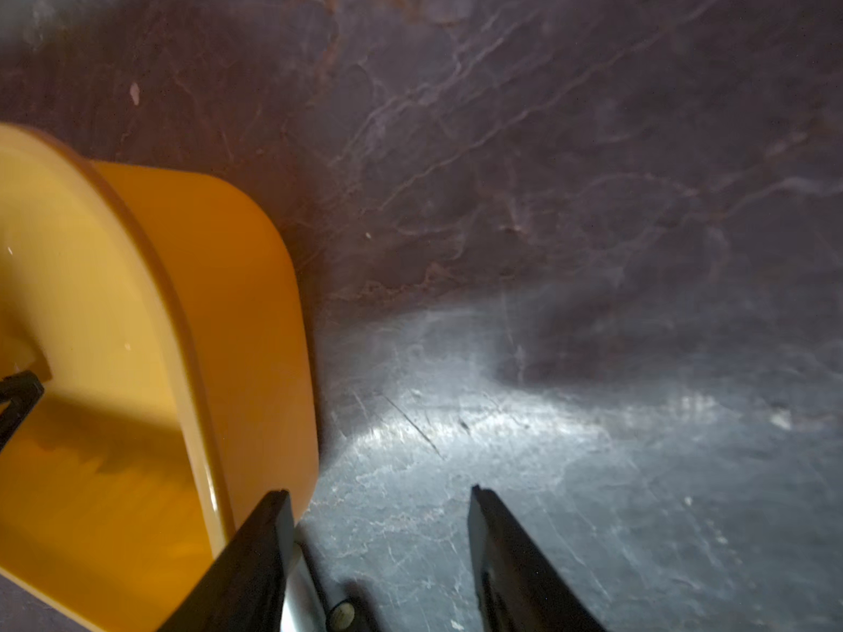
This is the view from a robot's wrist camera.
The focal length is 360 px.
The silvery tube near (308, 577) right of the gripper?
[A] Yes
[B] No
[B]
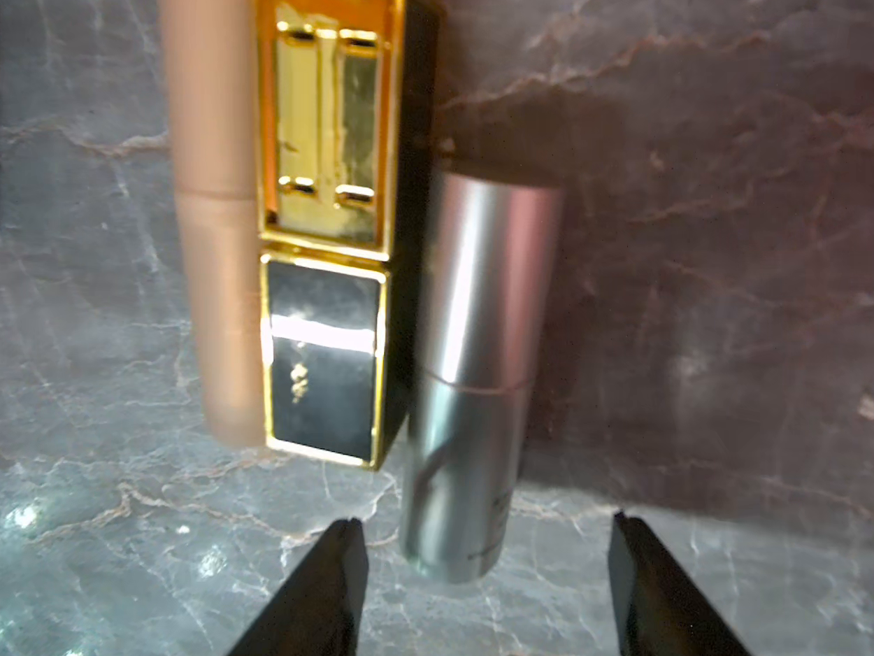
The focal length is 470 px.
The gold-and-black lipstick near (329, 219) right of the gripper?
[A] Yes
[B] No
[B]
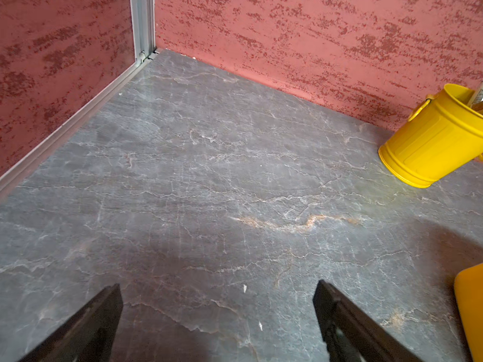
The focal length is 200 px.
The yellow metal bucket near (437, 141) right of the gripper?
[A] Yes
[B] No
[A]
